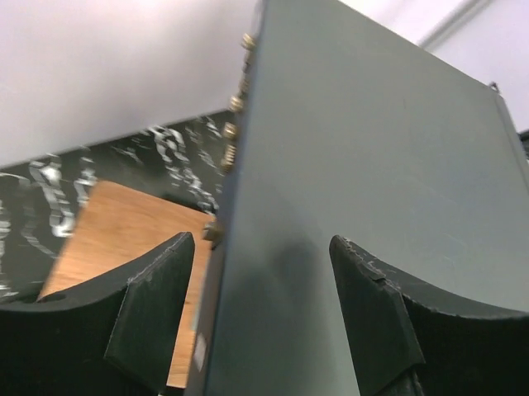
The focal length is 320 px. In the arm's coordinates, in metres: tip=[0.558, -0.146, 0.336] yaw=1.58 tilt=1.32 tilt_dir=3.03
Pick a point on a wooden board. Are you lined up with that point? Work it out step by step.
Wooden board: at (124, 222)
Going straight down, the gripper lands at: (260, 243)
Error right in the image: about -0.061 m
Error up in the image: about 0.100 m
Image right, in the arm's axes = (cos(yaw), sin(yaw)) = (cos(1.58), sin(1.58)) = (-0.009, 1.000)
Image up, in the arm's axes = (-sin(yaw), cos(yaw)) = (-1.000, -0.009)
Move = error right * image right + error up * image up = -0.061 * (-0.009, 1.000) + 0.100 * (-1.000, -0.009) = (-0.099, -0.062) m
Goal = tip + move = (0.558, -0.146) + (-0.099, -0.062) = (0.459, -0.208) m
Distance to move = sqrt((-0.099)^2 + (-0.062)^2) = 0.117 m
Lined up (within 0.02 m)? 0.117 >= 0.02, so no
